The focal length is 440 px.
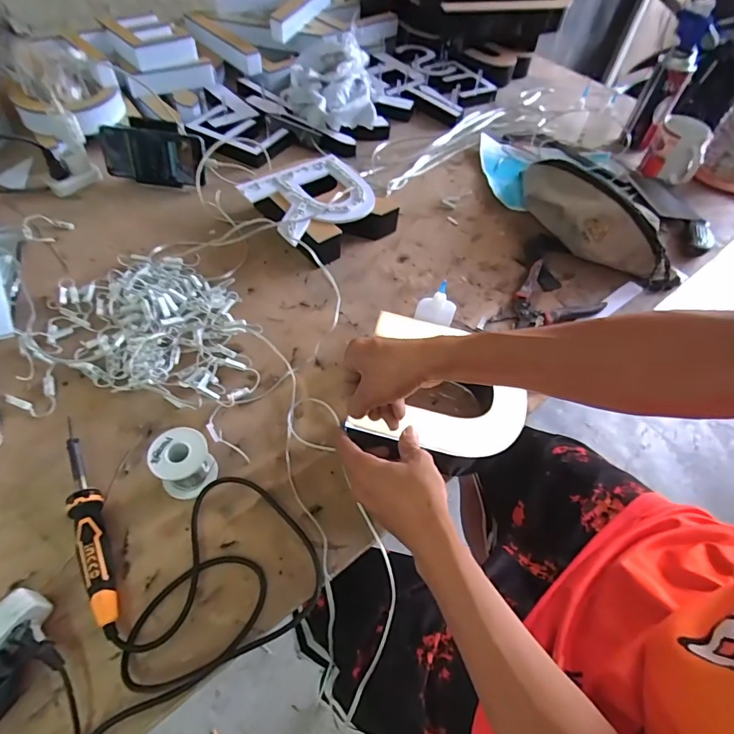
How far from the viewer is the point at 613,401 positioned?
1.111 ft

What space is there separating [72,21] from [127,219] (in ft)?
4.736

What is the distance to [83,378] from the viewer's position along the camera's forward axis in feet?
1.721

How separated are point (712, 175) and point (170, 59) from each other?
1.087m

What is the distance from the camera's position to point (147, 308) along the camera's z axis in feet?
1.846

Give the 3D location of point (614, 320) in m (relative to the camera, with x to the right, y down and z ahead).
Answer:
(0.183, -0.034, 0.327)

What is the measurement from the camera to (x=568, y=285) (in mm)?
674

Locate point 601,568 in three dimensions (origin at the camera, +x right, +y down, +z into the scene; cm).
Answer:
(21.4, 18.4, 40.5)

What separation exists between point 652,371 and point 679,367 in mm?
16

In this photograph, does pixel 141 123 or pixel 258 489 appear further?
pixel 141 123

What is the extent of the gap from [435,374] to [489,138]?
694 millimetres

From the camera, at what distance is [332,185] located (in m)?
0.703

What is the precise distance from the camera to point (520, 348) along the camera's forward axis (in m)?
0.358

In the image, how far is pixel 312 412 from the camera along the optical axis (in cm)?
52.2

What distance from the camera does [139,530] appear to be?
439 mm

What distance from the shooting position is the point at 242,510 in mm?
453

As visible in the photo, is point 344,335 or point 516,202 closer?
point 344,335

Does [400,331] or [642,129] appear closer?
[400,331]

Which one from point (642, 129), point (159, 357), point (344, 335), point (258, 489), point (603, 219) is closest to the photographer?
point (258, 489)

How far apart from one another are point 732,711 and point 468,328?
0.464 meters

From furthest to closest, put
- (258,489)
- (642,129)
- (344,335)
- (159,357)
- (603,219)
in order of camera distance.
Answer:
(642,129) → (603,219) → (344,335) → (159,357) → (258,489)

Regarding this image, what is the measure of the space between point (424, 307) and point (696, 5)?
771mm

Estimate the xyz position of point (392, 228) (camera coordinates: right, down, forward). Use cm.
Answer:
(4.2, -22.3, 71.7)
